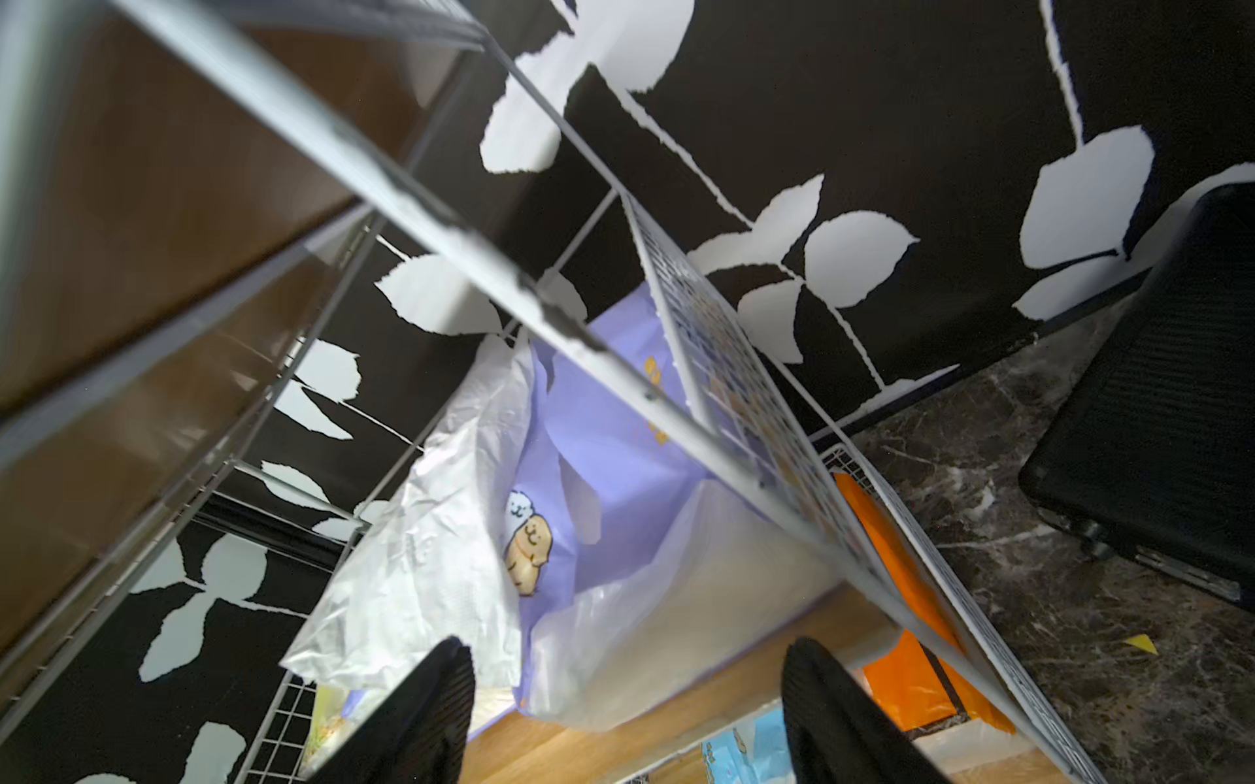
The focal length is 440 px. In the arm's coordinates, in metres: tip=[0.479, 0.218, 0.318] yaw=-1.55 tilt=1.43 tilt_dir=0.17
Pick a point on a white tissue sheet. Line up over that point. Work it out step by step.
White tissue sheet: at (420, 586)
Where the gripper would land: (752, 716)
Gap right in the image ~ -0.055 m
Gap up in the image ~ 0.026 m
Image right, in the arm's axes = (cos(yaw), sin(yaw)) = (cos(-1.55), sin(-1.55)) = (0.021, -1.000)
Image up, in the arm's axes = (-sin(yaw), cos(yaw)) = (1.000, 0.021)
Move = gap right * image right + gap up * image up = -0.055 * (0.021, -1.000) + 0.026 * (1.000, 0.021) = (0.025, 0.056) m
Target = tip + move = (0.479, 0.218) + (0.025, 0.056) = (0.504, 0.274) m
Length of the move = sqrt(0.025**2 + 0.056**2) = 0.061 m
Lined up before the move (within 0.02 m)? 0.061 >= 0.02, so no
